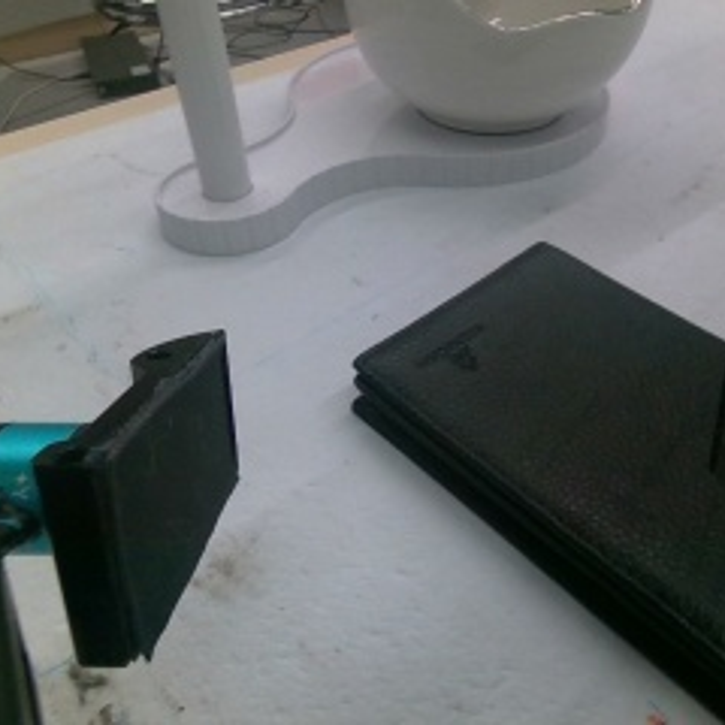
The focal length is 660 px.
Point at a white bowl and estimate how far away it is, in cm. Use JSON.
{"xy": [493, 64], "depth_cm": 26.0}
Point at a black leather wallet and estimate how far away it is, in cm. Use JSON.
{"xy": [542, 391], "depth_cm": 18.6}
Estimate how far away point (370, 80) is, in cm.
36.1
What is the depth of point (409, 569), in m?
0.164
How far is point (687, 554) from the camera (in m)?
0.150
